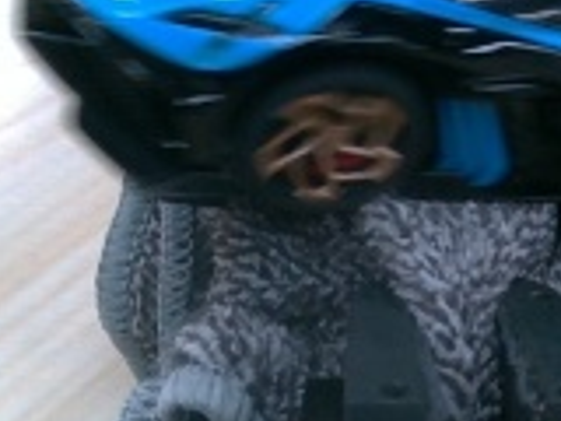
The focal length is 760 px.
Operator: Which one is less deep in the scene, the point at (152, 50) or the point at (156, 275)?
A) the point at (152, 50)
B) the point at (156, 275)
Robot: A
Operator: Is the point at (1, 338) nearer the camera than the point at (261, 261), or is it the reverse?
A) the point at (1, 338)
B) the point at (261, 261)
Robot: B
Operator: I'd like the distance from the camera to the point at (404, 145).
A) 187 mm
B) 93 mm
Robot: B
